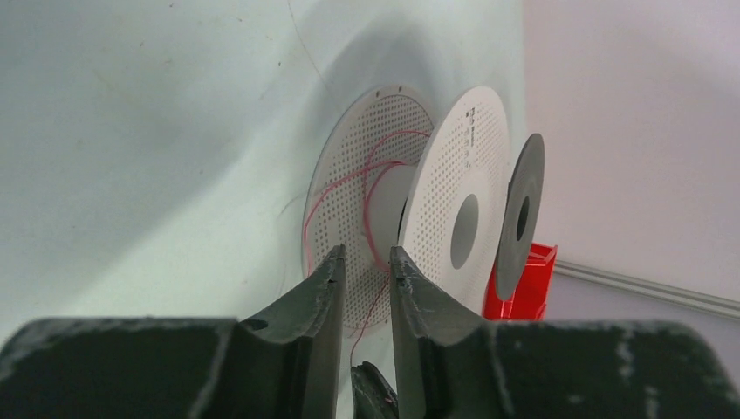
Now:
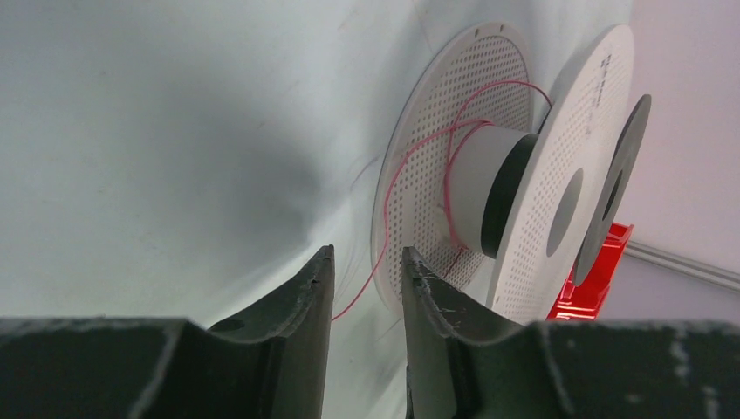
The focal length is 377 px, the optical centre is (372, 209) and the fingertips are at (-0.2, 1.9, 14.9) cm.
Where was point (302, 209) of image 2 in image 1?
[236, 241]
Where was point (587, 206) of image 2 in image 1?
[490, 226]
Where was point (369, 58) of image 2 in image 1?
[285, 120]
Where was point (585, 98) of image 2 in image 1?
[457, 139]
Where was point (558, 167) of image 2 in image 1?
[440, 192]
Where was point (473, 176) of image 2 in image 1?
[386, 207]
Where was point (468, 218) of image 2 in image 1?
[387, 243]
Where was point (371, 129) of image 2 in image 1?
[290, 173]
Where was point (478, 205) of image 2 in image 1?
[393, 231]
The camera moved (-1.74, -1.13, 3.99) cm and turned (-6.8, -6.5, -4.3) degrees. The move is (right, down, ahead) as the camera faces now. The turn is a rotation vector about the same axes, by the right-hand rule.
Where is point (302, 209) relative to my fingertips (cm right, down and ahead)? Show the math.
In image 1: (236, 241)
Lens distortion: small
Without the rotation = (236, 241) rotated by (6.8, 6.5, 4.3) degrees = (283, 187)
Disparity in y = 187 − 209 = -22 px
Pixels from centre = 187 − 209 = -22 px
Depth = (focal length × move down − pixels from centre × move ahead) / disparity = (377 × (-1.13) − (-22) × 3.99) / (-22) = (-426.01 − (-87.78)) / (-22) = -338.23 / (-22) = 15.4 cm
Right of the camera = (x − centre x) × depth / focal length = (302 − 372) × 15.4 / 377 = -2.9 cm
Down from the camera = (y − centre y) × depth / focal length = (209 − 209) × 15.4 / 377 = 0.0 cm
Offset = (right, down, depth) − fingertips = (-2.9, 0.0, 15.4) − (-0.2, 1.9, 14.9) = (-2.7, -1.9, 0.5) cm
Between the fingers? no
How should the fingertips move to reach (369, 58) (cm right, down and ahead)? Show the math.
In image 1: (285, 120)
Lens distortion: small
Without the rotation = (285, 120) rotated by (6.8, 6.5, 4.3) degrees = (335, 68)
Disparity in x = 335 − 369 = -34 px
Pixels from centre = 335 − 372 = -37 px
Depth = (focal length × move right − pixels from centre × move ahead) / disparity = (377 × (-1.74) − (-37) × 3.99) / (-34) = (-655.98 − (-147.63)) / (-34) = -508.35 / (-34) = 15.0 cm
Right of the camera = (x − centre x) × depth / focal length = (369 − 372) × 15.0 / 377 = -0.1 cm
Down from the camera = (y − centre y) × depth / focal length = (58 − 209) × 15.0 / 377 = -6.0 cm
Offset = (right, down, depth) − fingertips = (-0.1, -6.0, 15.0) − (-0.2, 1.9, 14.9) = (0.1, -7.9, 0.1) cm
Between the fingers? no
